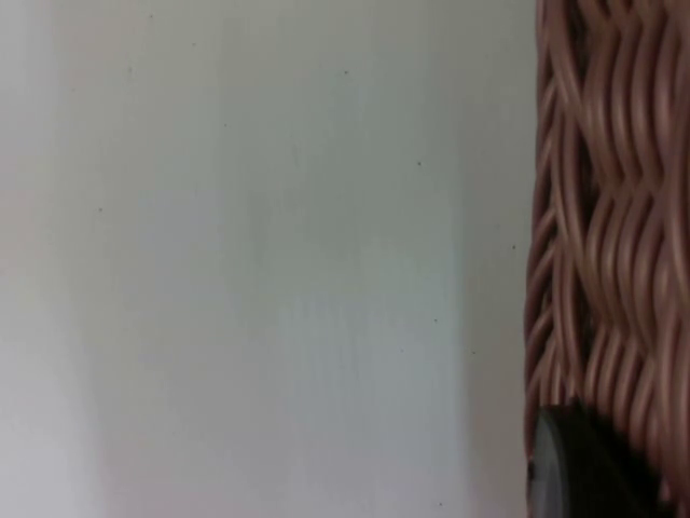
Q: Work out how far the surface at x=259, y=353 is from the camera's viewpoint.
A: 227 mm
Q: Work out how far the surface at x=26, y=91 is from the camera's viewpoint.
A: 190 mm
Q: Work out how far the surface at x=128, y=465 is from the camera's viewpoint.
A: 214 mm
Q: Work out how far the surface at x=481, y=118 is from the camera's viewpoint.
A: 249 mm
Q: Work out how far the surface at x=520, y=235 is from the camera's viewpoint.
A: 261 mm
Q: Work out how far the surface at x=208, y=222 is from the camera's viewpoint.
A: 215 mm
